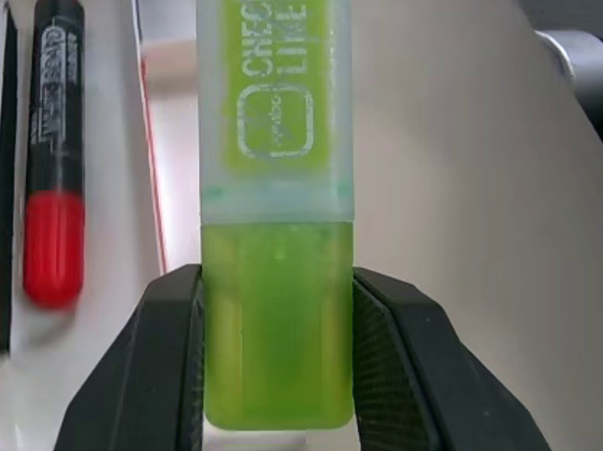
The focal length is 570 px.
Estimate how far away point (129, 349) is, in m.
0.070
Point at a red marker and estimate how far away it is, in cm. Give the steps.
Location: (54, 150)
Endpoints: (28, 149), (82, 149)
Apparent size = 82 − 28 = 54 px
Actual size ≈ 1.6 cm
Distance from the camera = focal length × actual size ÷ apparent size = 570 × 1.6 ÷ 54 = 16.9 cm
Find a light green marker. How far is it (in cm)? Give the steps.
Location: (274, 177)
Endpoints: (199, 162), (352, 159)
Apparent size = √((352 − 199)² + (162 − 159)²) = 153 px
Actual size ≈ 2.5 cm
Distance from the camera = focal length × actual size ÷ apparent size = 570 × 2.5 ÷ 153 = 9.3 cm
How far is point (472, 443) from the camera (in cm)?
5.9
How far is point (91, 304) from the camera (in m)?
0.164
